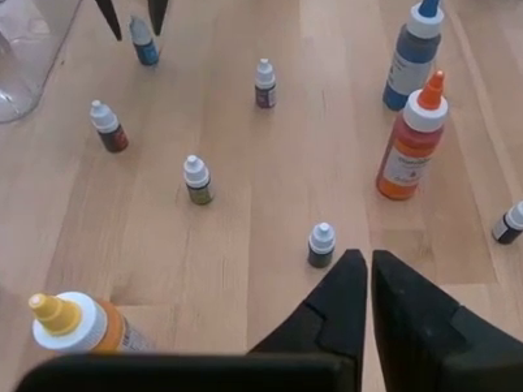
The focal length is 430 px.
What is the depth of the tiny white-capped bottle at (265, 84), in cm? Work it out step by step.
True size ≈ 4.4 cm
Endpoints: (265, 59), (265, 107)
Size in the image = 107 - 59 = 48 px
Distance = focal length × true size / size in the image = 430 × 4.4 / 48 = 39.4 cm
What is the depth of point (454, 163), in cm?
37.9
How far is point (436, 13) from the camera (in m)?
0.33
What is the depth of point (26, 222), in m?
0.32
